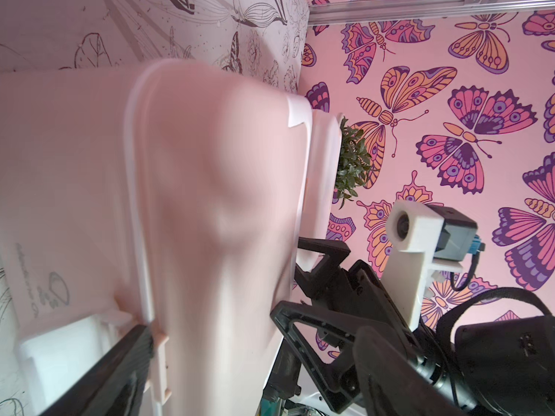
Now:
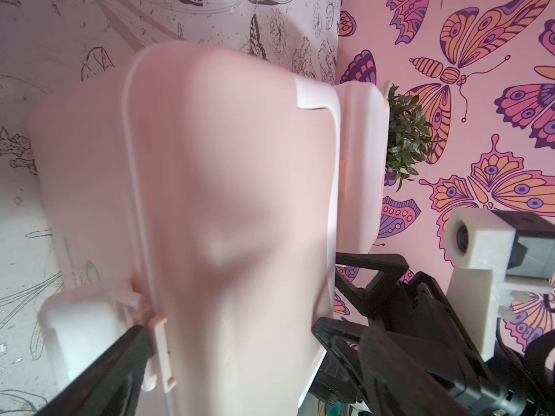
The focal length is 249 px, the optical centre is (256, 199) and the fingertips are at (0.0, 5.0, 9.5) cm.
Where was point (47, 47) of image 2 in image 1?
[45, 24]
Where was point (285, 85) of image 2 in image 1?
[282, 108]
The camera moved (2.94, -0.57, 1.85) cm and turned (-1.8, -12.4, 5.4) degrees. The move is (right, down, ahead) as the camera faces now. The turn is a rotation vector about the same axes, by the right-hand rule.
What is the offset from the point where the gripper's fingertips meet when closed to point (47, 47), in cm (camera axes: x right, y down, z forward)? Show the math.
Same point in image 1: (45, 24)
Lens distortion: small
Without the rotation = (45, 24) rotated by (1.8, 12.4, -5.4) degrees = (108, 54)
Disparity in x = 108 − 47 = 61 px
Pixels from centre = 108 − 256 = -148 px
Depth = (focal length × move right − pixels from centre × move ahead) ÷ disparity = (249 × 2.94 − (-148) × 1.85) ÷ 61 = (732.06 − (-273.8)) ÷ 61 = 1005.86 ÷ 61 = 16.5 cm
Right of the camera ≈ -13.8 cm
Down from the camera ≈ -9.4 cm
Offset = (right, down, depth) − fingertips = (-13.8, -9.4, 16.5) − (0.0, 5.0, 9.5) = (-13.8, -14.4, 7.0) cm
Between the fingers? no
